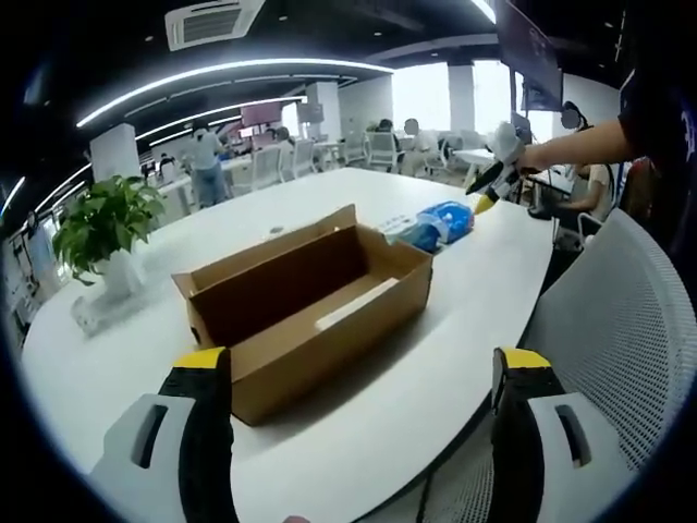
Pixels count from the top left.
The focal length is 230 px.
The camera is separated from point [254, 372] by 6 in.
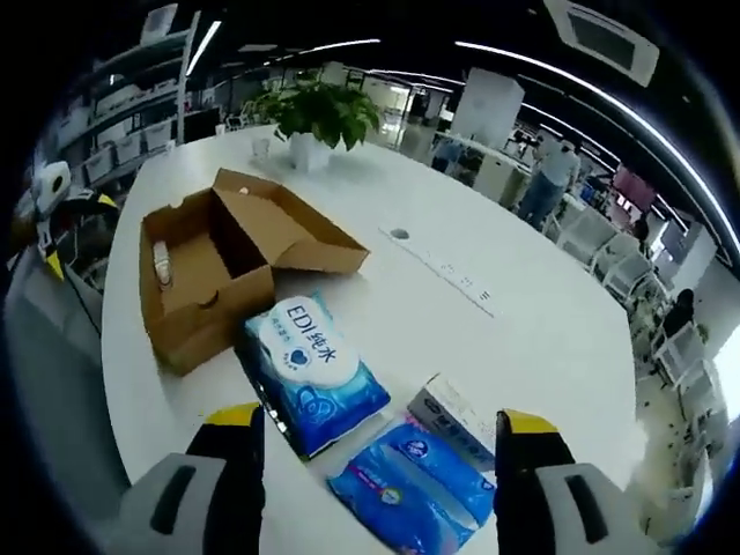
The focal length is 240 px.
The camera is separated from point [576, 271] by 25 in.
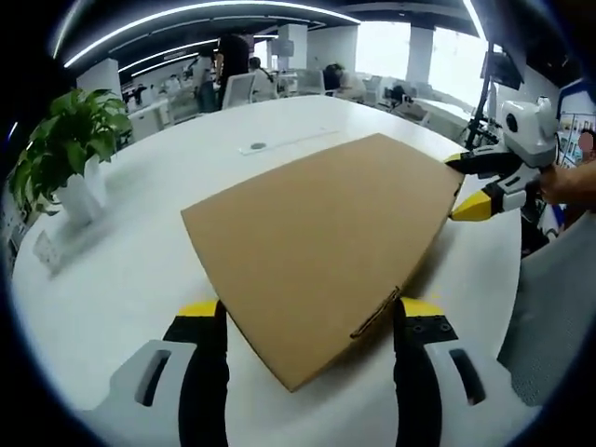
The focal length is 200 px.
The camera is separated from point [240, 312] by 3 in.
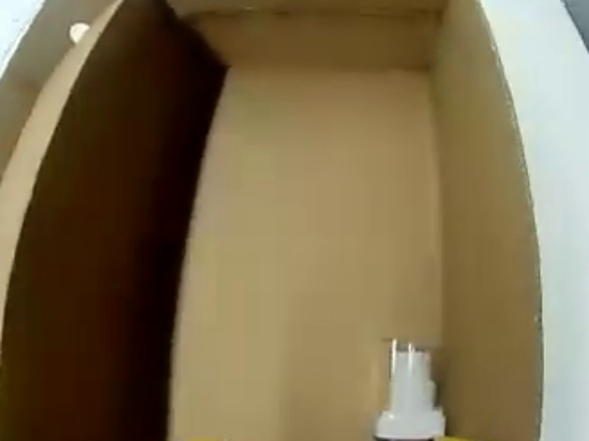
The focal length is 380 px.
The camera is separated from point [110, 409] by 5 in.
